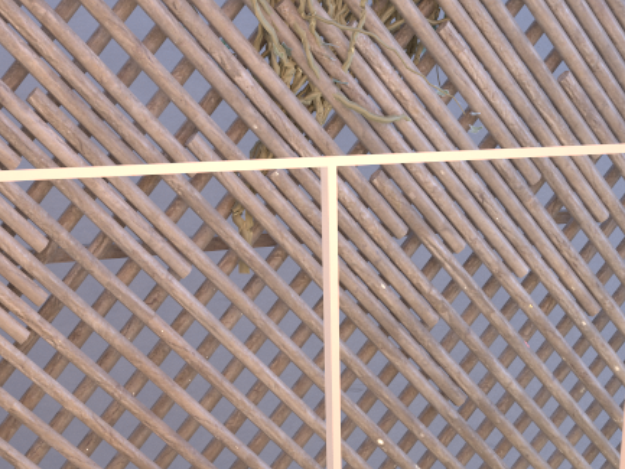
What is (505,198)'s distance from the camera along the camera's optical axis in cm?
287

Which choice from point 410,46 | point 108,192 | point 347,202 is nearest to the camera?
point 108,192

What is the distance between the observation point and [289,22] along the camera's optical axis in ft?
8.56

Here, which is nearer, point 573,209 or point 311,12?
point 311,12

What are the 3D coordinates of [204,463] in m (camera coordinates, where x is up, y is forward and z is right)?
(-0.48, 2.55, -0.23)

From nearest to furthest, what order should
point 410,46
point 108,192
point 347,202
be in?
point 108,192
point 347,202
point 410,46

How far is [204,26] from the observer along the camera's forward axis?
8.27 ft

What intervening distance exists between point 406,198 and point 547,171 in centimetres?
35

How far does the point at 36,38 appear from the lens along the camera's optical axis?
7.78ft

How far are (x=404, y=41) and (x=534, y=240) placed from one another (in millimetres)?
531

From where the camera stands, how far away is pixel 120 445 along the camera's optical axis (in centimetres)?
247

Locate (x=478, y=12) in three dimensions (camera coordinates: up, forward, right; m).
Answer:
(0.43, 2.80, 0.35)

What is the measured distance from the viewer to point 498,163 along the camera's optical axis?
9.36 feet

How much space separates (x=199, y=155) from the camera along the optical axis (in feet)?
8.30

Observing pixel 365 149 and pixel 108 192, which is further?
pixel 365 149

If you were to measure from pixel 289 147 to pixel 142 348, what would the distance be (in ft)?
5.08

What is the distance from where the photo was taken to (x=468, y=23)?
279 centimetres

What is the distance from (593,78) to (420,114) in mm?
460

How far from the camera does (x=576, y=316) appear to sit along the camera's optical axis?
299 centimetres

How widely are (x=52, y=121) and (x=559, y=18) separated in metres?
1.17

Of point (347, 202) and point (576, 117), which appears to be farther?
point (576, 117)

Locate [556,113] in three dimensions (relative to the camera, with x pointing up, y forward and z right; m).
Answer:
(0.25, 2.92, 0.55)

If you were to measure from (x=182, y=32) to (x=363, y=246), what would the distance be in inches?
22.4
